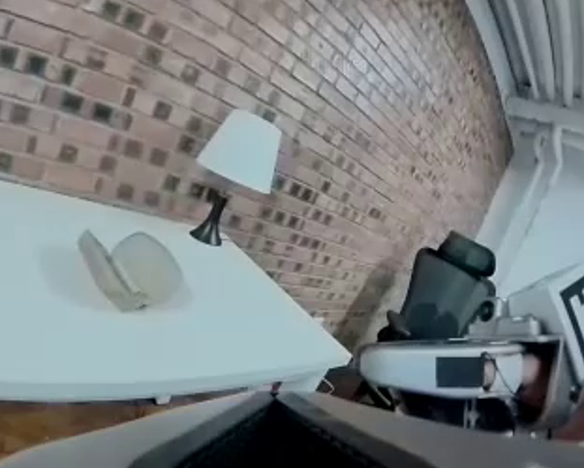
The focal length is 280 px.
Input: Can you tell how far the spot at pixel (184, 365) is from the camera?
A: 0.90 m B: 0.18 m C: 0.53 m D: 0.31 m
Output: D
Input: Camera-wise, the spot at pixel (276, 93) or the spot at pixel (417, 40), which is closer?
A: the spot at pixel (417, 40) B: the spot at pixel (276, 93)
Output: B
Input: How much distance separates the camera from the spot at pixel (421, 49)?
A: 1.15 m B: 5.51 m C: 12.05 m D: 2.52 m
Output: A
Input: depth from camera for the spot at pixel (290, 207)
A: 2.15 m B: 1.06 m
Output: B
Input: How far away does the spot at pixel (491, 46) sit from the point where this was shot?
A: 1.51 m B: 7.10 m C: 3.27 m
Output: A
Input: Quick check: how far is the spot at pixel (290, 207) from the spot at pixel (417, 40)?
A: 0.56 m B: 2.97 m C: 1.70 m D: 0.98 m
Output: D
